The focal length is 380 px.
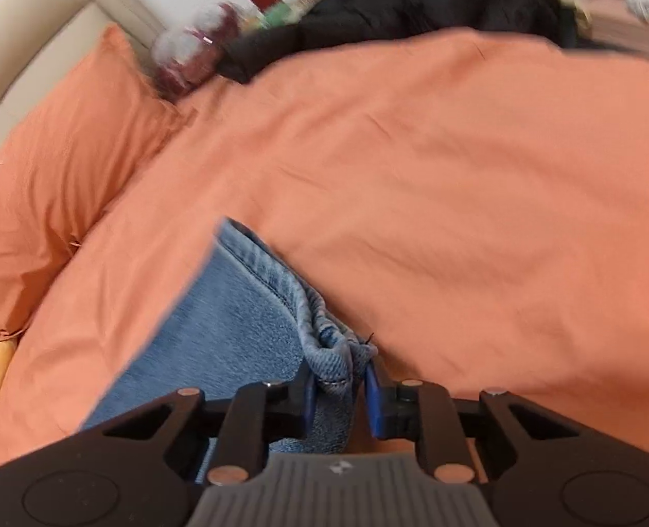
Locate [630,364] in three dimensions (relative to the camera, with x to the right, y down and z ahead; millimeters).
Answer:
(126, 41, 115)

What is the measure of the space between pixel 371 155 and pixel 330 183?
0.04m

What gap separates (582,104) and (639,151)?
0.06 meters

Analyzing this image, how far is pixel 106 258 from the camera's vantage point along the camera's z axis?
1.527 feet

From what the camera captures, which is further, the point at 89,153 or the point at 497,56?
the point at 89,153

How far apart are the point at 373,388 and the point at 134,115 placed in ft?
2.48

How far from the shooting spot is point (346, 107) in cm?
33.3

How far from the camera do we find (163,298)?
0.32 m

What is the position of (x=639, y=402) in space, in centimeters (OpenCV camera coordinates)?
(12.4, 5.5, 10.4)

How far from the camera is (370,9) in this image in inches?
22.20

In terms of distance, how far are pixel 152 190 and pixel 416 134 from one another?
0.41m

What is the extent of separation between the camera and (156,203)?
461mm

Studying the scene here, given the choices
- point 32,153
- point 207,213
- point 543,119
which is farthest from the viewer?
point 32,153

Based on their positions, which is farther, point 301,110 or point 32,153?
point 32,153

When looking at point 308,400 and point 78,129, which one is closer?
point 308,400

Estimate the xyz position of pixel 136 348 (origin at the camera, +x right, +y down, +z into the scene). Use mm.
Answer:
(-171, 75, 308)

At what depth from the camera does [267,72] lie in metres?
0.55

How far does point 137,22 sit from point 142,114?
1.463 ft

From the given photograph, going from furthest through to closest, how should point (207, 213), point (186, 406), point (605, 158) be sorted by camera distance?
point (207, 213)
point (605, 158)
point (186, 406)

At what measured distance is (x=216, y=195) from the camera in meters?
0.37

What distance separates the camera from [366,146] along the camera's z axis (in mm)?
283

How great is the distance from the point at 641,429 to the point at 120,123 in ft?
2.74

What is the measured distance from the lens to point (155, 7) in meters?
0.90
